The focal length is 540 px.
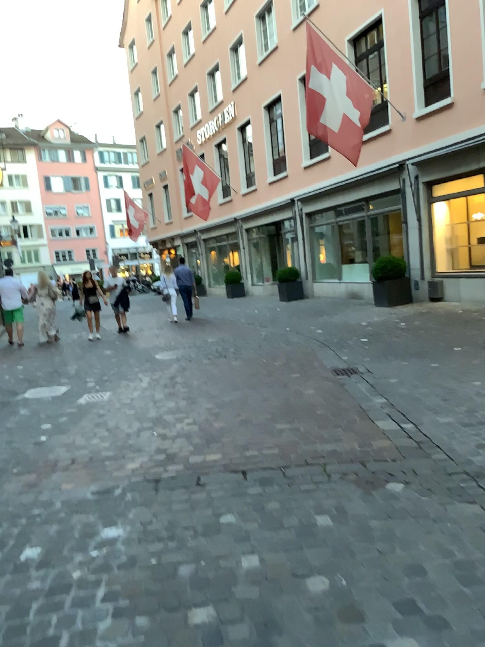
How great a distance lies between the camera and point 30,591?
2238mm

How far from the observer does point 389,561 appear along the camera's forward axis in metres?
2.22

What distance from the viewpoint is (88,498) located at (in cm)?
316

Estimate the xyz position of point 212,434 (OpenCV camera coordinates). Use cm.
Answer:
(-23, 91, 414)

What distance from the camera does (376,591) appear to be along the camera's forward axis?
6.64ft

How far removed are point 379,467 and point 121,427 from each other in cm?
233

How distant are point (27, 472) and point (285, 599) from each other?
238cm

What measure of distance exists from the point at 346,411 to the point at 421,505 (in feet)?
5.60

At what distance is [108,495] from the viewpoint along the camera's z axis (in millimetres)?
3170

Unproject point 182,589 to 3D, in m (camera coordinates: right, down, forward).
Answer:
(-0.24, 1.08, 2.14)

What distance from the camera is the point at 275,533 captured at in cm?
252

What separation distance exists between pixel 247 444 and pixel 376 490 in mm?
1140

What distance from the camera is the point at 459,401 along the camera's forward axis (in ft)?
14.3

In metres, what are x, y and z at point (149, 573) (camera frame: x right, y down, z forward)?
(-0.39, 1.09, 2.27)

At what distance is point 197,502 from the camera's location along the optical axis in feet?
9.64

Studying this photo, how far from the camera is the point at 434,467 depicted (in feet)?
10.4
